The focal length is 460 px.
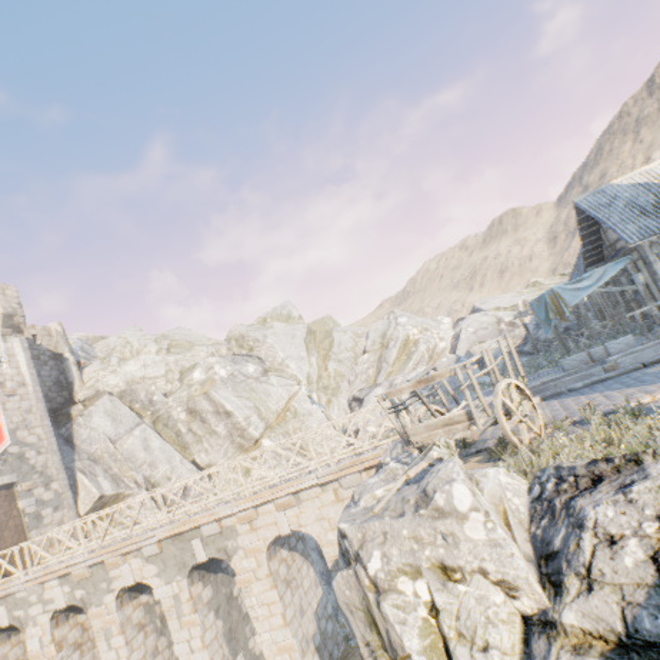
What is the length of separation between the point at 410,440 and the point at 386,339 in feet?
94.2

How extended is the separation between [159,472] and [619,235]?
2706 cm

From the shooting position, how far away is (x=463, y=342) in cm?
3440

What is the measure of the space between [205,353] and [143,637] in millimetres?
23526

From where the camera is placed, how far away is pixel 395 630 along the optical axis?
15.1 ft

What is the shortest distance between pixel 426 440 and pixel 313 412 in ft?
85.5

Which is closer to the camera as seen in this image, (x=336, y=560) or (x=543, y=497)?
(x=543, y=497)

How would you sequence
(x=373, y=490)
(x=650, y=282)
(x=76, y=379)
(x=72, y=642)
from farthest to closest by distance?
(x=76, y=379)
(x=650, y=282)
(x=72, y=642)
(x=373, y=490)

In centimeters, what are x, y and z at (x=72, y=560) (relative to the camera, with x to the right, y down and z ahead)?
(-915, 820, 1501)

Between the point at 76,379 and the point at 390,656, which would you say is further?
the point at 76,379

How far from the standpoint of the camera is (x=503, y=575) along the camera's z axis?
4157mm

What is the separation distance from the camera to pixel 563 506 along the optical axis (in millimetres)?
4466

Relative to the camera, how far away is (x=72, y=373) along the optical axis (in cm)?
3019

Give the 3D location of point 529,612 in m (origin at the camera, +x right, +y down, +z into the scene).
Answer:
(1.70, 2.46, 4.04)

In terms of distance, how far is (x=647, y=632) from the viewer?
328 cm

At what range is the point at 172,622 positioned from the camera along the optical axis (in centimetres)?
1439

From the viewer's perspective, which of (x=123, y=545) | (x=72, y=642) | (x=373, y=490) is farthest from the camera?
(x=72, y=642)

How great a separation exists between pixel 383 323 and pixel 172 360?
56.7 ft

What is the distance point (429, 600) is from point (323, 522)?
32.0 feet

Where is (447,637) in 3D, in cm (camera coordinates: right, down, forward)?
(107, 287, 423)

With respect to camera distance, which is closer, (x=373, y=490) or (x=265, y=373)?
(x=373, y=490)

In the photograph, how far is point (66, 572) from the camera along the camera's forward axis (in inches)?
591

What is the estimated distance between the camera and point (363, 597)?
542 centimetres
